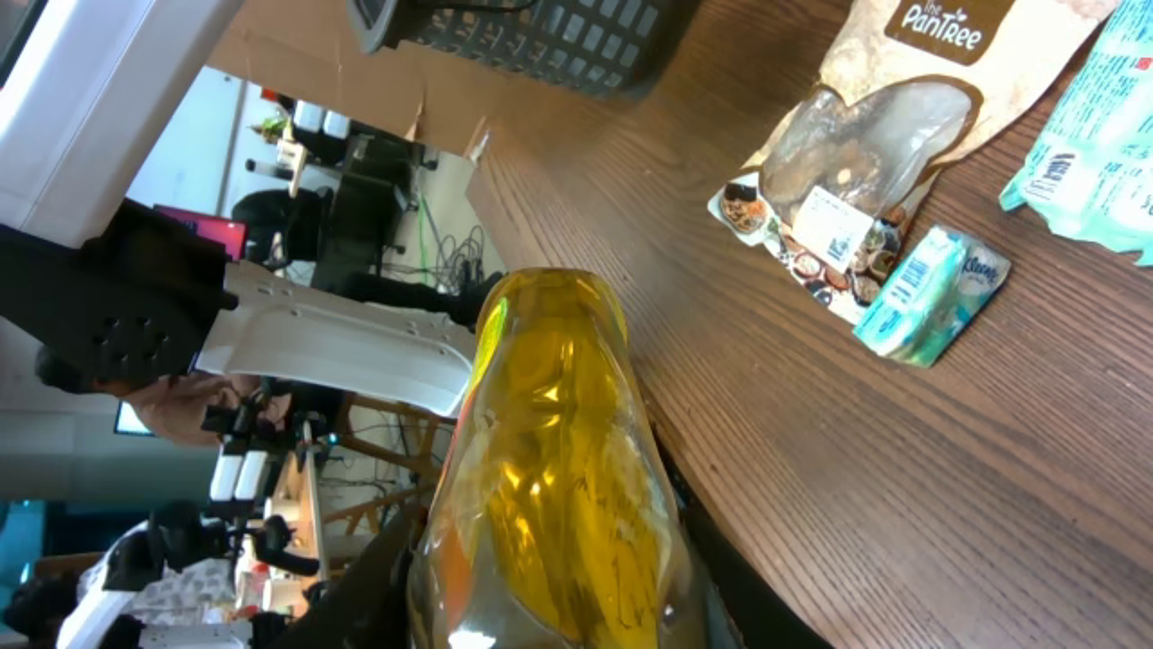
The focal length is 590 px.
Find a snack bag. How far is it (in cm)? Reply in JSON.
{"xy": [939, 65], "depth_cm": 35.9}
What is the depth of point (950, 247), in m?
0.298
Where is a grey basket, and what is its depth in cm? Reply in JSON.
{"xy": [579, 44], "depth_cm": 54.9}
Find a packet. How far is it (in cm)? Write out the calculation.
Position in the image: (950, 276)
Edges: (883, 355), (978, 242)
Size in pixels = √((978 - 883)² + (355 - 242)²) = 148 px
Physical size ≈ 7.4 cm
Depth = focal length · physical size / size in pixels = 590 · 7.4 / 148 = 29.5 cm
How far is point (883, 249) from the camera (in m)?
0.368
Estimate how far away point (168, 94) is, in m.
0.292
